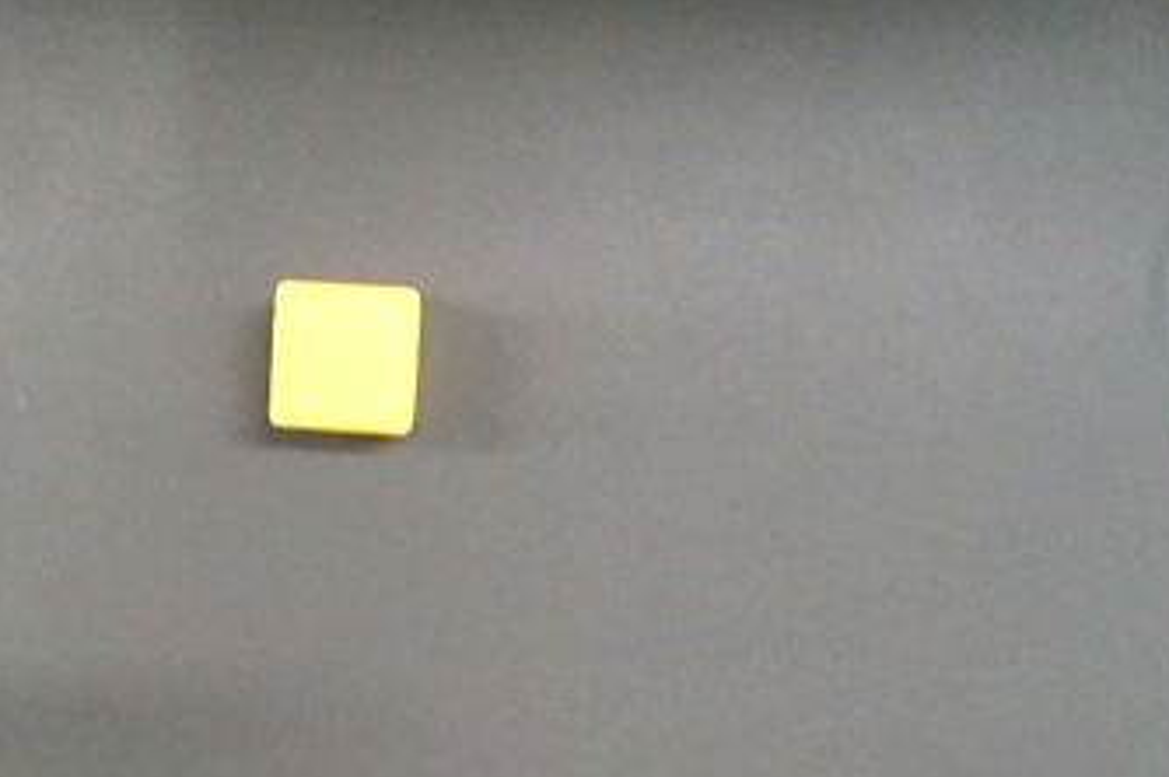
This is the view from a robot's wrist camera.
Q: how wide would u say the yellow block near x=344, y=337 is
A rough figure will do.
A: Something like 5 cm.
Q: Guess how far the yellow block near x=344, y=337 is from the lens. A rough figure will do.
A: Approximately 47 cm.
